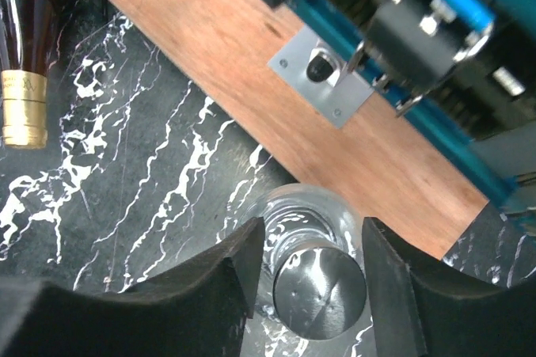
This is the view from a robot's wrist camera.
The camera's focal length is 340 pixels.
Q1. Where would you grab the gold cap @ (24, 84), its right or left side, to pull it out toward the nearest side edge of the image?
A1. left

Q2. Suppose the camera faces due south. Is the gold cap @ (24, 84) on the west or east side of the metal bracket @ (338, 95)?
A2. east

Q3. Drawing a vertical divider line midway between the bottle @ (24, 9) and the metal bracket @ (338, 95), which side of it is the bottle @ (24, 9) on, right or left?
A3. left

Q4. If this photo were printed on thin paper and viewed from the printed side, on which side would the bottle @ (24, 9) be: left or right?
A4. left

Q5. If you slide a sheet of paper up over the printed photo from its bottom edge, which of the bottle @ (24, 9) or the metal bracket @ (338, 95) gets hidden first?
A5. the metal bracket

